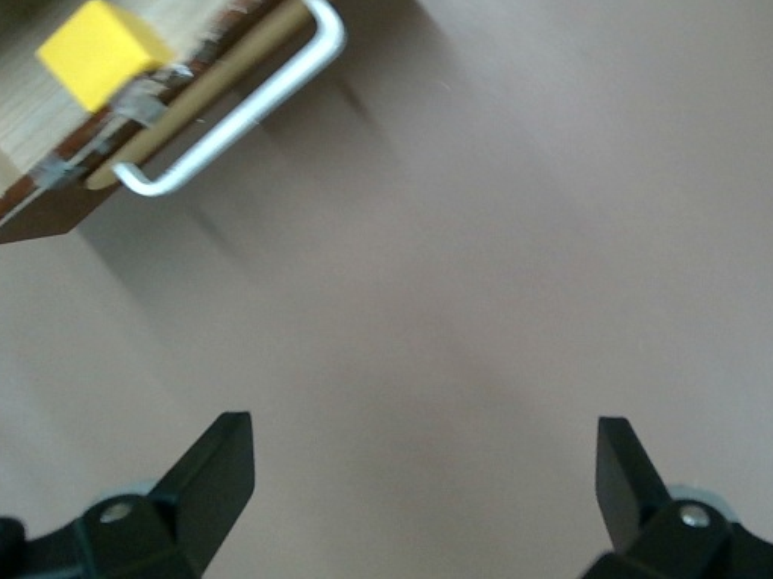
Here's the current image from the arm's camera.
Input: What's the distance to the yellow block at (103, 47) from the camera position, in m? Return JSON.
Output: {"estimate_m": 0.333}
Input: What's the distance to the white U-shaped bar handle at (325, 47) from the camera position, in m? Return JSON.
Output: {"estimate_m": 0.347}
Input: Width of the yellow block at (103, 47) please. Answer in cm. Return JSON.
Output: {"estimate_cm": 6.0}
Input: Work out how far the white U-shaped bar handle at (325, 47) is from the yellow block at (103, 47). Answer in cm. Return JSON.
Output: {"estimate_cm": 12.5}
